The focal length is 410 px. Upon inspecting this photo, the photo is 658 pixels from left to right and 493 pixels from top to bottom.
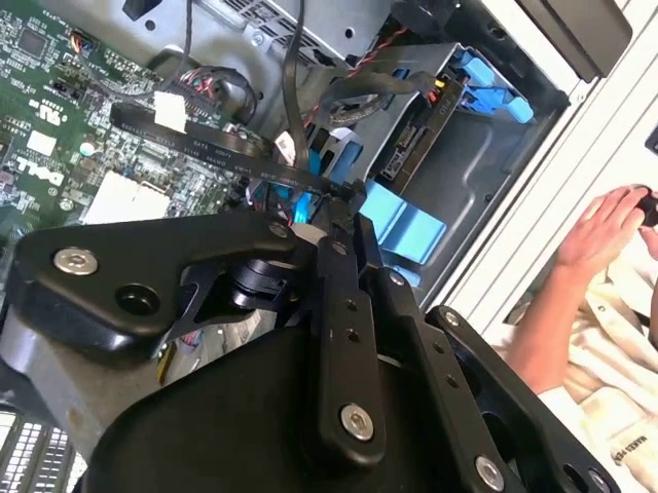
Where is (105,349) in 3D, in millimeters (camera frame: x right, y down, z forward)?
(-36, 17, 64)

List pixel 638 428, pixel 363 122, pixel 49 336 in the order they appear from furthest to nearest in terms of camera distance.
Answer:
pixel 638 428, pixel 363 122, pixel 49 336

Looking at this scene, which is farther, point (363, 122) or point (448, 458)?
point (363, 122)

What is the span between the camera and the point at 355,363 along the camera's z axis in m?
0.08

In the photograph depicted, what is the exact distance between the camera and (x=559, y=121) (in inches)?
8.01

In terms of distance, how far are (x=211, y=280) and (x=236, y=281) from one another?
0.01 meters

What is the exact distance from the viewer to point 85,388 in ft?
0.20

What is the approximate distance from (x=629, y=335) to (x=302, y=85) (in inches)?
26.26

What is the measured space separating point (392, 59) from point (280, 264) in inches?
6.67

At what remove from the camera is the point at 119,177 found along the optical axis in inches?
10.78

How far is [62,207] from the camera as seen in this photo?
27.2 cm

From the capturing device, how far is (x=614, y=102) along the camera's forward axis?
43.8cm

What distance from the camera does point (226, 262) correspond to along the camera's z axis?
94 millimetres

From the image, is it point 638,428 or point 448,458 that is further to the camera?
point 638,428

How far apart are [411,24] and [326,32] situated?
44 millimetres

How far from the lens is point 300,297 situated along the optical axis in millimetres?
114

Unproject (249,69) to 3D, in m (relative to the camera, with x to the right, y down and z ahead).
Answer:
(-0.057, -0.127, 0.292)
